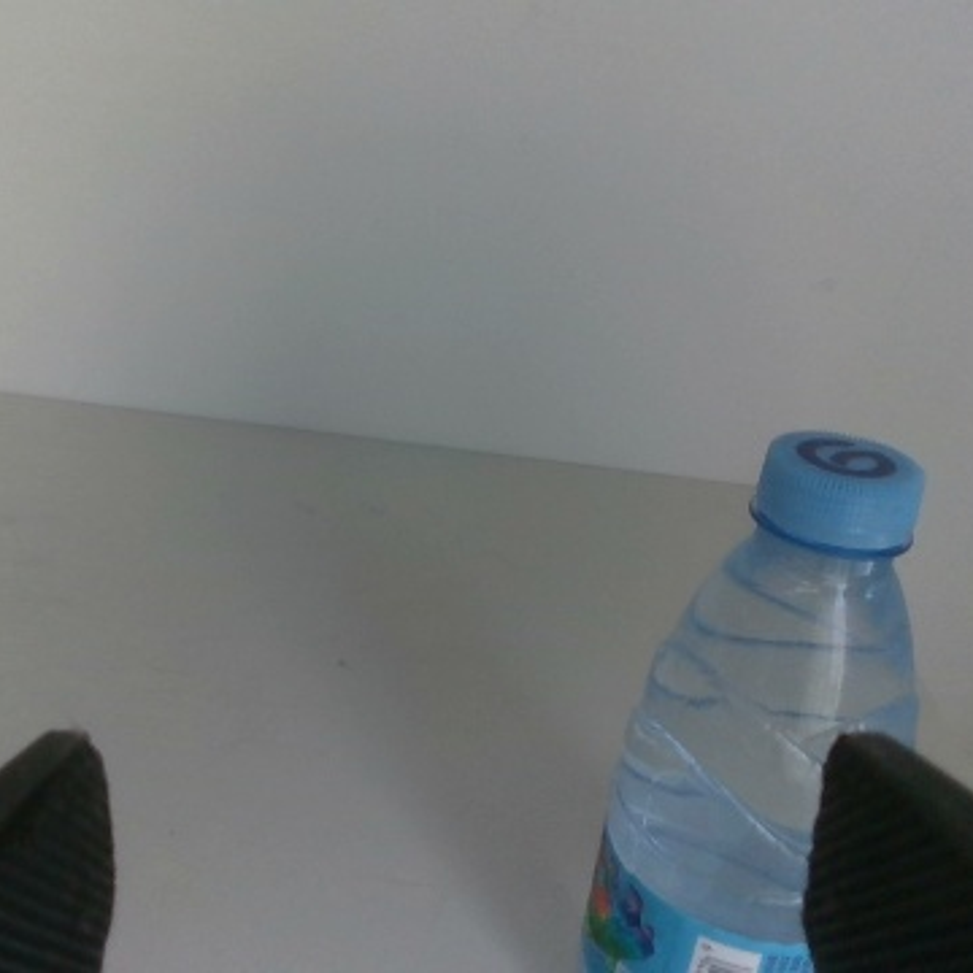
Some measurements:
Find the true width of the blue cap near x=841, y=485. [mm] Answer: 30
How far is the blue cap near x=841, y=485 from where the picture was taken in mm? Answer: 233
